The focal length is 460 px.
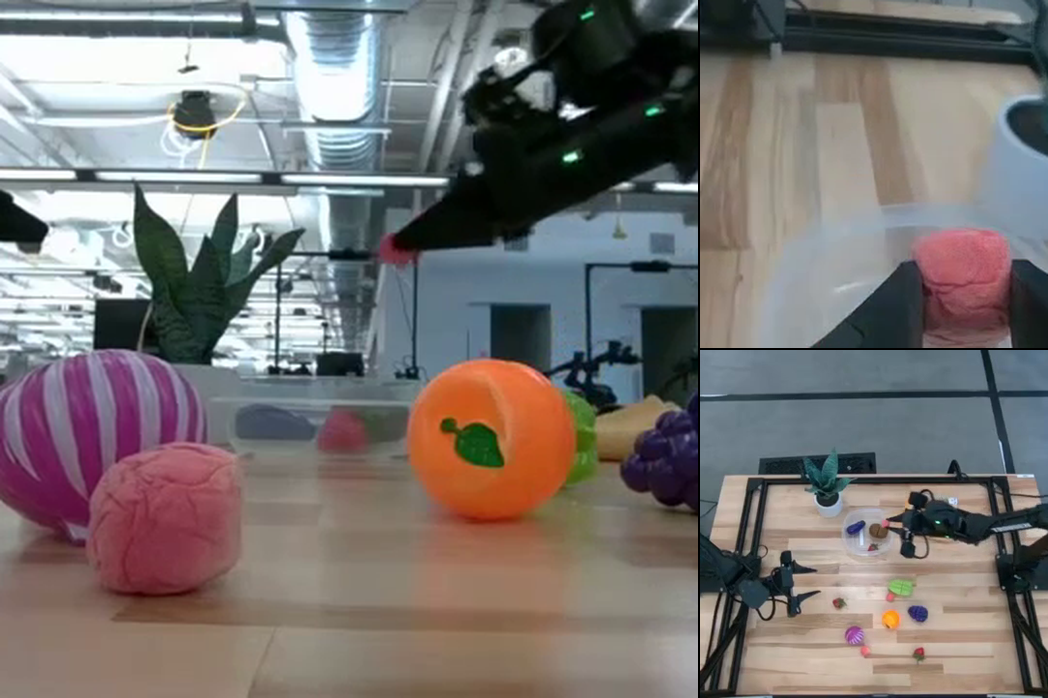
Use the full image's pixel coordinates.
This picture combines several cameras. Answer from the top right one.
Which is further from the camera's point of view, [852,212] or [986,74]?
[986,74]

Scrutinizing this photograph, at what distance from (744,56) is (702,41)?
42 millimetres

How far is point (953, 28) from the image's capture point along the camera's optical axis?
1.951 feet

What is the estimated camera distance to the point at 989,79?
540 mm

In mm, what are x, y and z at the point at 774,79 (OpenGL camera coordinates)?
(-99, 94, -482)

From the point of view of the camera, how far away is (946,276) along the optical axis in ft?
0.323

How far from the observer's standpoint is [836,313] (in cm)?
27.7

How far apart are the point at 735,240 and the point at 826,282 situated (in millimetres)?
71

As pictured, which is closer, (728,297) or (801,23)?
(728,297)

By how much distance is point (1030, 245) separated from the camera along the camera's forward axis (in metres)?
0.338

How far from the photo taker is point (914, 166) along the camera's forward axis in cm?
40.0

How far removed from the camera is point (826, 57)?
20.97 inches

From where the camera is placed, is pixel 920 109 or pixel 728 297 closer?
pixel 728 297

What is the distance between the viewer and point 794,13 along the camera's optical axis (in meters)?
0.566

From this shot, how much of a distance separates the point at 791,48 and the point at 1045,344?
50.3cm

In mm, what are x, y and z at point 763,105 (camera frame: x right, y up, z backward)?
(-102, 63, -446)

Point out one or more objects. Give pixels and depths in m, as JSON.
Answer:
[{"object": "white pot", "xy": [1045, 177], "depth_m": 0.309}]

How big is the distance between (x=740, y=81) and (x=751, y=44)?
5.8 cm
